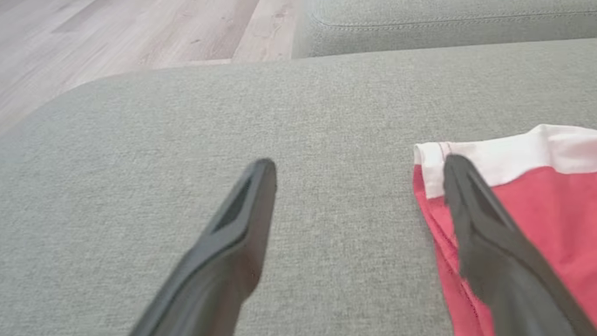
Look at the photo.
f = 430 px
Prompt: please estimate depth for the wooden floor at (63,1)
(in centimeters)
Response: 191.3cm

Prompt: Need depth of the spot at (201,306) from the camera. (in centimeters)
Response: 7.2cm

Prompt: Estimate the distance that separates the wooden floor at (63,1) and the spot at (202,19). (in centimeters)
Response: 78.0cm

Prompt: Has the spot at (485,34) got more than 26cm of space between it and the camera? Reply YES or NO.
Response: YES

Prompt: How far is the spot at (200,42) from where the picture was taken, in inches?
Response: 55.0in

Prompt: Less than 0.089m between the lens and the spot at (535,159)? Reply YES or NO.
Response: NO

